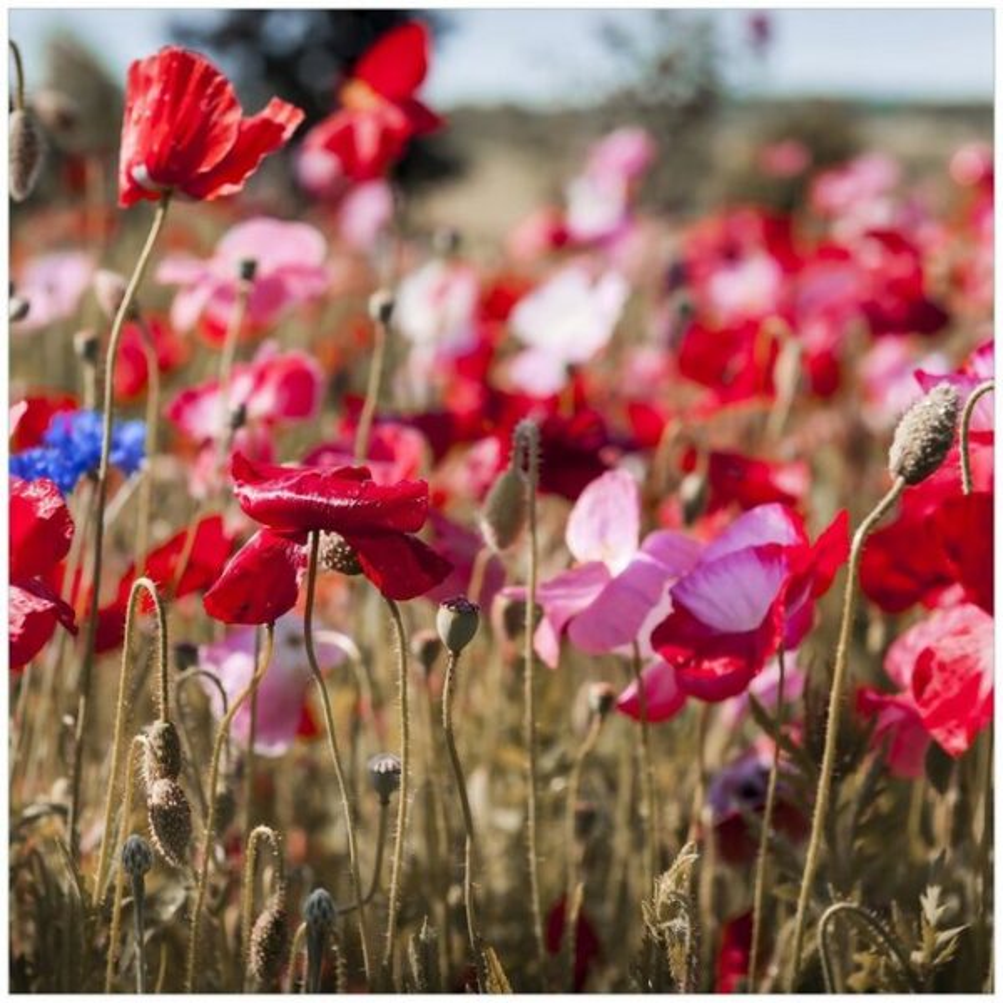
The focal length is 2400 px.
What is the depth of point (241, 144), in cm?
65.5
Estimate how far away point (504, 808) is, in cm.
89.7
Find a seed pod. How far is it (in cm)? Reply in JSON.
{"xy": [925, 435], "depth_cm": 56.5}
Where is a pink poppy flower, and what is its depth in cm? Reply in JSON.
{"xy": [609, 572], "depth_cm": 67.4}
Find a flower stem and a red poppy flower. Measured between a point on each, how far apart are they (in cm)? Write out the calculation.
Flower stem: at (99, 515), depth ≈ 63.6 cm
Red poppy flower: at (330, 514), depth ≈ 57.1 cm
Offset in the image plane ≈ 6.6 cm
Depth offset = 63.6 - 57.1 = 6.5 cm
Straight-line distance = sqrt(offset in the image plane^2 + depth offset^2) = sqrt(6.6^2 + 6.5^2) = 9.3 cm
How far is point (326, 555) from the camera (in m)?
0.597
